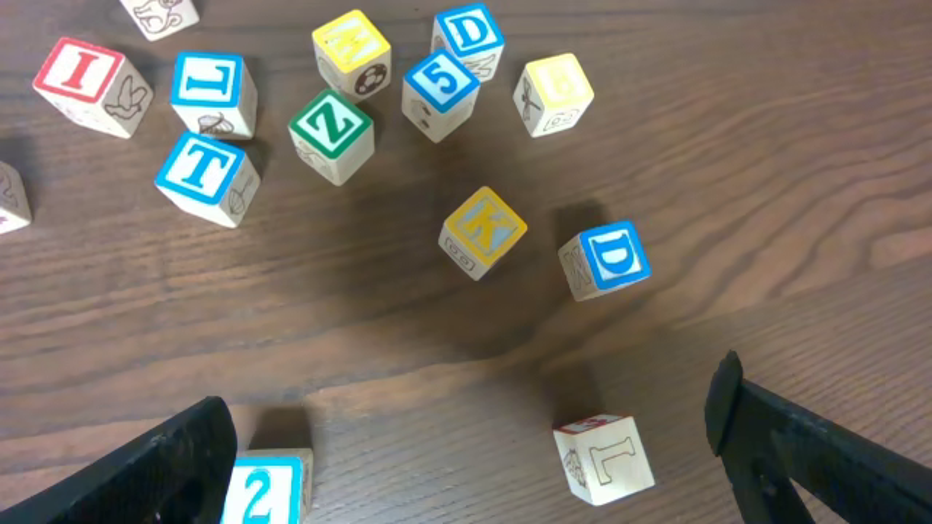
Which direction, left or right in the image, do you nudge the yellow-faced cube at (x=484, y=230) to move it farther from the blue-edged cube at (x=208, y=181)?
right
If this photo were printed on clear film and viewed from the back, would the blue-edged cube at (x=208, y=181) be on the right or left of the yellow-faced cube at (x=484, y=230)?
right
